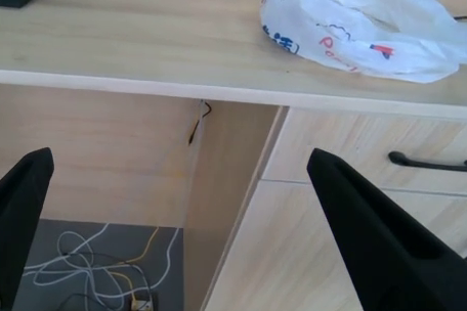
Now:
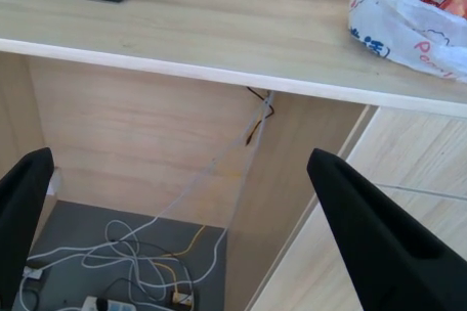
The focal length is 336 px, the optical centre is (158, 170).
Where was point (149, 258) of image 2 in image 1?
[104, 267]
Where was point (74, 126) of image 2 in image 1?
[9, 139]
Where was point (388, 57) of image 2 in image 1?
[298, 54]
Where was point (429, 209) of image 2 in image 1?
hidden
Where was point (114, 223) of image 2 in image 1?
[66, 235]
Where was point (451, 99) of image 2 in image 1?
[357, 94]
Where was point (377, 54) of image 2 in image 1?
[288, 51]
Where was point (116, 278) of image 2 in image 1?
[70, 294]
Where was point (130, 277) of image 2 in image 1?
[86, 290]
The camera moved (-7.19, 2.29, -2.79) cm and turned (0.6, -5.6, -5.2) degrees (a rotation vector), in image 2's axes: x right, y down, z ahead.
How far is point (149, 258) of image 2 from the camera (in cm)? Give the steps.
In image 1: (104, 267)
Lens distortion: small
Without the rotation = (104, 267) rotated by (-0.6, 5.6, 5.2) degrees = (129, 266)
Disparity in x = 129 - 149 = -20 px
Pixels from centre = 129 - 158 = -29 px
Depth = (focal length × move right - pixels from centre × move ahead) / disparity = (336 × (-7.19) - (-29) × (-2.79)) / (-20) = (-2415.84 - 80.91) / (-20) = -2496.75 / (-20) = 124.8 cm
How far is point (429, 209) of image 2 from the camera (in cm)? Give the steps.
In image 1: hidden, so can't triangulate
Depth ≈ 51.6 cm
